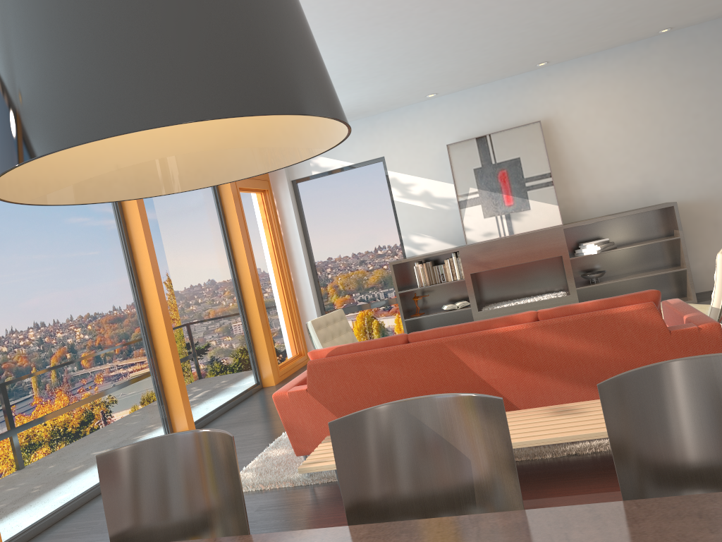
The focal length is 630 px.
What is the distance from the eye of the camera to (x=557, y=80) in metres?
7.87

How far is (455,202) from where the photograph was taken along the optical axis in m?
8.33

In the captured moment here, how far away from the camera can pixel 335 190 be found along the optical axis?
8.84 meters

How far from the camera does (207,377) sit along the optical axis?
663 centimetres

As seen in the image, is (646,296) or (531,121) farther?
(531,121)

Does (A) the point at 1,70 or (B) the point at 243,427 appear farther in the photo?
(B) the point at 243,427

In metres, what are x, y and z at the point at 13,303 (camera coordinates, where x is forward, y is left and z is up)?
(4.44, 2.46, -0.27)

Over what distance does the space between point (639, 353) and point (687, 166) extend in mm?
5128

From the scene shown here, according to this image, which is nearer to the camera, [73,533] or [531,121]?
[73,533]

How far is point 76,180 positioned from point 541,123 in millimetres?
7547

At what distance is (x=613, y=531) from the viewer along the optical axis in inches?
51.9

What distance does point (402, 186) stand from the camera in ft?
27.9

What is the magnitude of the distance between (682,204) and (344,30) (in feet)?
16.2

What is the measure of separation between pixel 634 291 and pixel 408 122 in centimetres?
360

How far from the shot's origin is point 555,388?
353cm

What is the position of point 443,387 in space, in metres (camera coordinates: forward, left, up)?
(3.68, -0.48, -0.71)

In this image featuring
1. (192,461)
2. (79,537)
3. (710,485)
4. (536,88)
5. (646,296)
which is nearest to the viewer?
(710,485)

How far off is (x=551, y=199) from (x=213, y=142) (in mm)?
6970

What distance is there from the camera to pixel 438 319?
8367mm

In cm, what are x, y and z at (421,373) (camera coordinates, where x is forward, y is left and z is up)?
(368, -36, -64)

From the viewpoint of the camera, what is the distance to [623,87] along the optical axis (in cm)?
767

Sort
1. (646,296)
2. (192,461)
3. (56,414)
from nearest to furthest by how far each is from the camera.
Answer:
(192,461) → (646,296) → (56,414)

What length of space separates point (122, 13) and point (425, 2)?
4444mm
